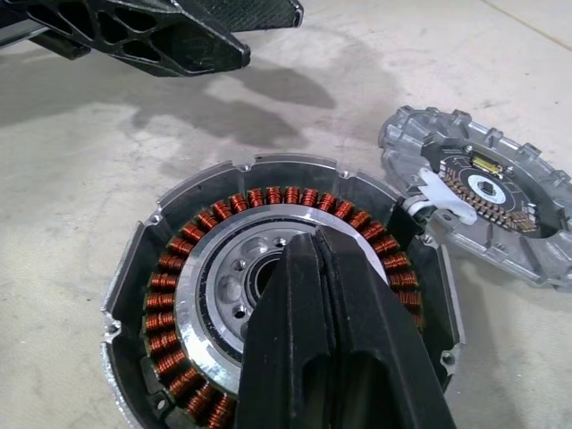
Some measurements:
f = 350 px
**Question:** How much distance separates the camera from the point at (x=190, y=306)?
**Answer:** 9.8 centimetres.

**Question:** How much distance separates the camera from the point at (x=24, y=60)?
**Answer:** 21.0 centimetres.

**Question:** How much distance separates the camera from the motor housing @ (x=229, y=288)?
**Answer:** 10.2 centimetres.

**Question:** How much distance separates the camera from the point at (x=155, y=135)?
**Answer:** 17.3 centimetres.

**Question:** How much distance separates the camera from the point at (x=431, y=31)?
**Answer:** 24.4 centimetres.

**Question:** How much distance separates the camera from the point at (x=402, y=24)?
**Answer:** 25.0 centimetres.

